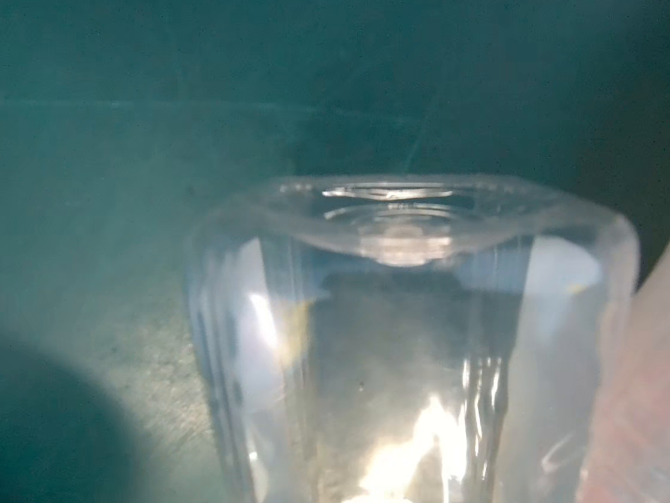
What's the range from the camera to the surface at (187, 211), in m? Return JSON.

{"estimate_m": 0.105}

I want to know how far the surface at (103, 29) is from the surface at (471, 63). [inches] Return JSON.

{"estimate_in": 3.1}

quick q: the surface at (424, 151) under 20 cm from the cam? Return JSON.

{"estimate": true}

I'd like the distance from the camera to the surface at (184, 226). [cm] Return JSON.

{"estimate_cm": 10.6}

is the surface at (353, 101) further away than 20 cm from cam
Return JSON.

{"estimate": false}

